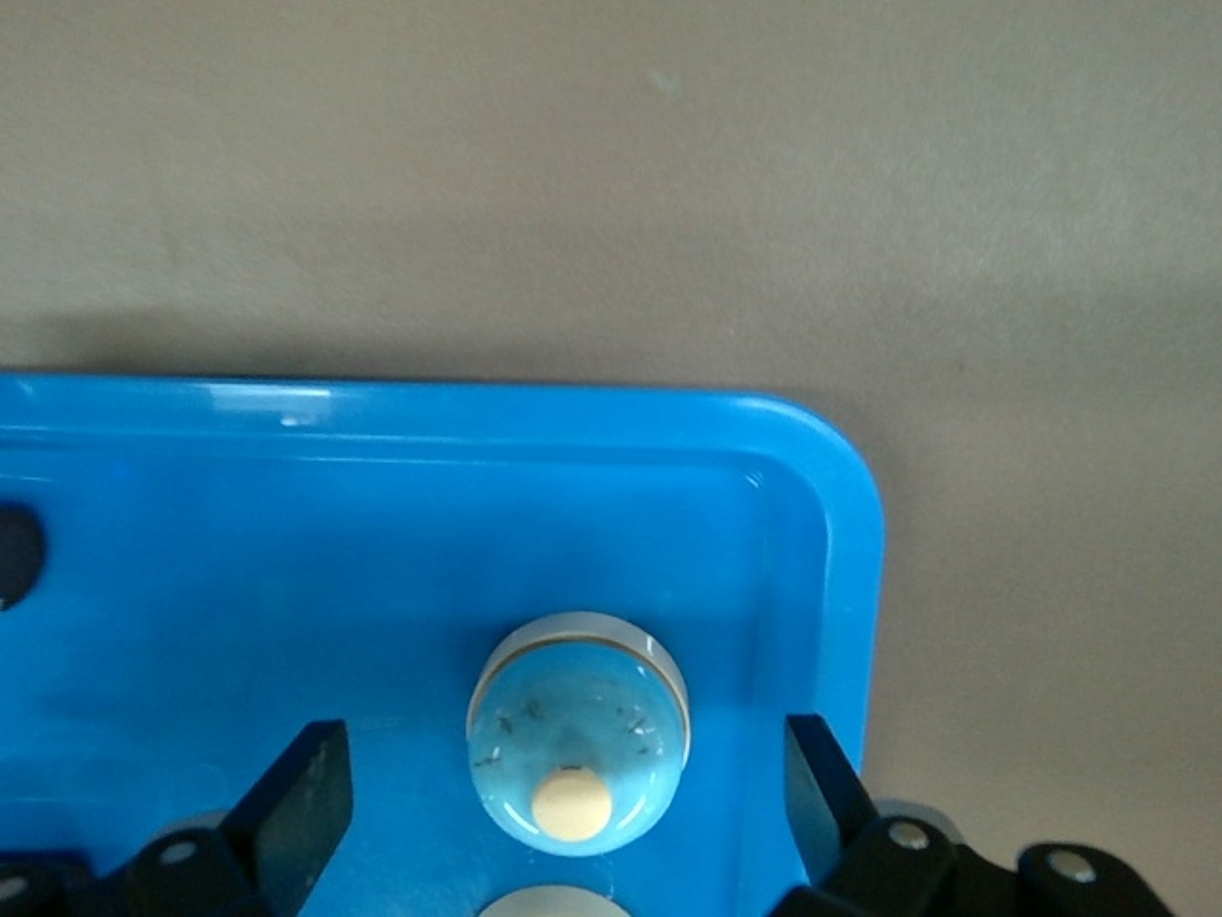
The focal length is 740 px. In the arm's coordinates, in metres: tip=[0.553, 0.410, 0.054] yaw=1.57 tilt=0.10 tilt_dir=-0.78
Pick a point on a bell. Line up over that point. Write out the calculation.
Bell: at (575, 726)
Spot straight below the gripper: (579, 672)
Offset right in the picture ≈ -0.001 m
Offset up in the picture ≈ -0.011 m
Picture right, in the arm's axes = (cos(yaw), sin(yaw)) = (cos(1.57), sin(1.57)) = (0.001, 1.000)
Picture up, in the arm's axes = (-sin(yaw), cos(yaw)) = (-1.000, 0.001)
Move = offset right × picture right + offset up × picture up = -0.001 × (0.001, 1.000) + (-0.011) × (-1.000, 0.001) = (0.011, -0.001) m
Goal = tip + move = (0.553, 0.410) + (0.011, -0.001) = (0.564, 0.409) m
Distance to move = √(0.011² + (-0.001)²) = 0.011 m
Lined up to begin with (within 0.02 m)? 0.011 < 0.02, so yes
